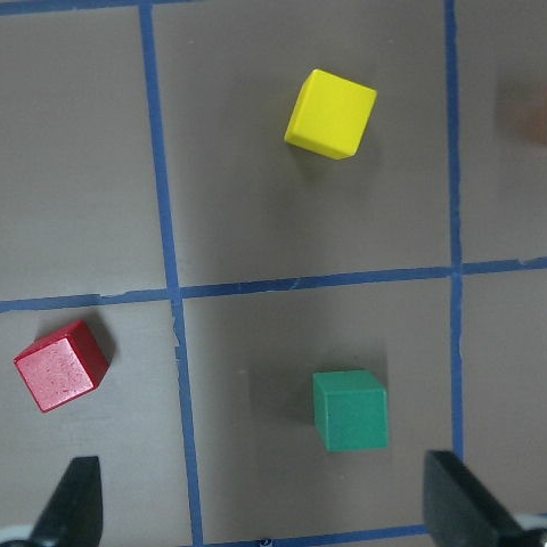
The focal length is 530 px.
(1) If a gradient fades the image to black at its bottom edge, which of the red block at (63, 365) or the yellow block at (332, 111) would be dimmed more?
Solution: the red block
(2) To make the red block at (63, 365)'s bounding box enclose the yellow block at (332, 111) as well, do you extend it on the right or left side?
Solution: right
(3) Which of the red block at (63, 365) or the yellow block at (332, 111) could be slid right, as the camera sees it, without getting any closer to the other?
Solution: the yellow block
